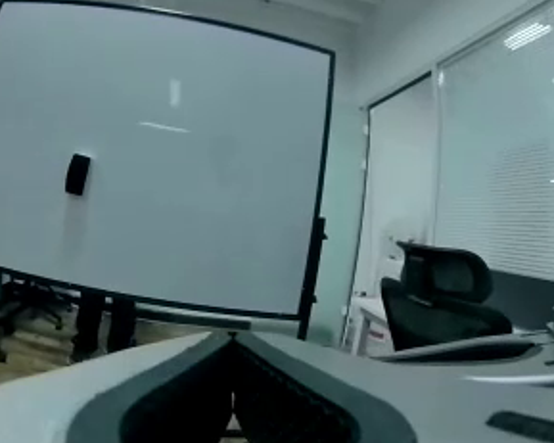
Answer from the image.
Prompt: What's the as-the-crow-flies distance from pixel (25, 133) to the eraser near (77, 173), in m? Round it. Leave out the unit.
Response: 0.2

Prompt: Say the depth of pixel (474, 71). (in m) Round it. Leave out the unit.
Response: 1.5

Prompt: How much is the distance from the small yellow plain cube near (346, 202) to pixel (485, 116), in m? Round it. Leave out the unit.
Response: not in the image

